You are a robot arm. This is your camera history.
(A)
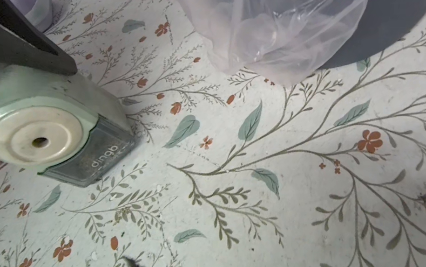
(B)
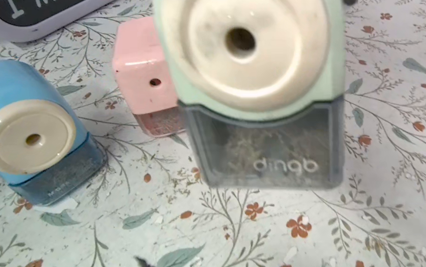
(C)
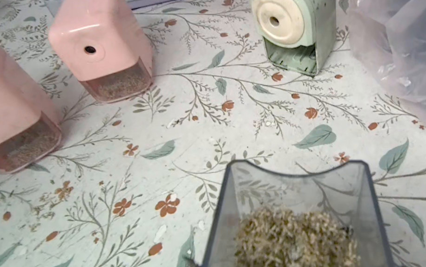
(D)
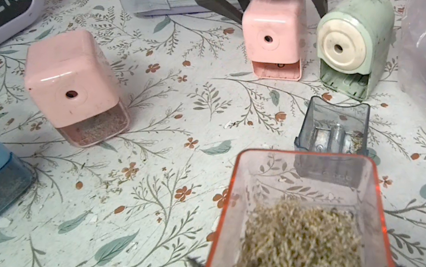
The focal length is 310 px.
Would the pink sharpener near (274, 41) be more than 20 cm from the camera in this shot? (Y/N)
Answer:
Y
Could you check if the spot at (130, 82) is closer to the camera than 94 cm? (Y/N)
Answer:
Y
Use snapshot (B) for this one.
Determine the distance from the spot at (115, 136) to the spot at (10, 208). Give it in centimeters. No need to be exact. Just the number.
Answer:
8
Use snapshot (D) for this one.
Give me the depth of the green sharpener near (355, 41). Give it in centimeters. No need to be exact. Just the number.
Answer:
24
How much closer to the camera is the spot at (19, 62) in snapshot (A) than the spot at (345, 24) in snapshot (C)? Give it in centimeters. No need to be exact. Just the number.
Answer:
8
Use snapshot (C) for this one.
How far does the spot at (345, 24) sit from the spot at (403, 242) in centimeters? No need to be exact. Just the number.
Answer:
22
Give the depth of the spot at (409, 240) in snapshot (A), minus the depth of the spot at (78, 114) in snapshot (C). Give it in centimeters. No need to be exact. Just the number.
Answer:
-19
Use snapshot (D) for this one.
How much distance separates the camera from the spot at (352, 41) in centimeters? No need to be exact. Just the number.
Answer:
24
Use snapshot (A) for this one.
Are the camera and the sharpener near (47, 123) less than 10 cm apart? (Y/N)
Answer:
N
